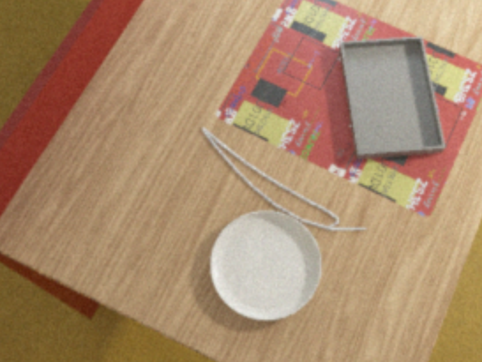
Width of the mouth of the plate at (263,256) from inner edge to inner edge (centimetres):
17.9 cm
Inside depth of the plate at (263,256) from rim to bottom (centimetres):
1.4 cm
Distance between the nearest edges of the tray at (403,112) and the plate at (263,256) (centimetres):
16.0 cm
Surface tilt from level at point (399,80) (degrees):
0°
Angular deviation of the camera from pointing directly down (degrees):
20°
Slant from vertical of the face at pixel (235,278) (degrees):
90°
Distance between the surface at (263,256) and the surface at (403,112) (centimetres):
37.3 cm
